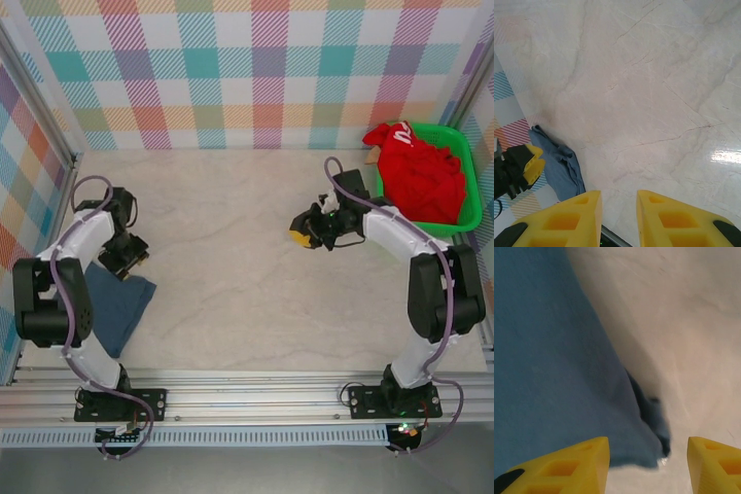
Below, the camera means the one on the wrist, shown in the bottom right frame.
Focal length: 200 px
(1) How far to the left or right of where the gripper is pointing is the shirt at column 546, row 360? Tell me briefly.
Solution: Approximately 0.07 m left.
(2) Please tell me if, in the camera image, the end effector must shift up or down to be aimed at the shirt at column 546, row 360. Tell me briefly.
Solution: Up from the camera's view.
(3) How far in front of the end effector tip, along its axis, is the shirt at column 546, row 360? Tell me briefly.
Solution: 0.05 m or so.
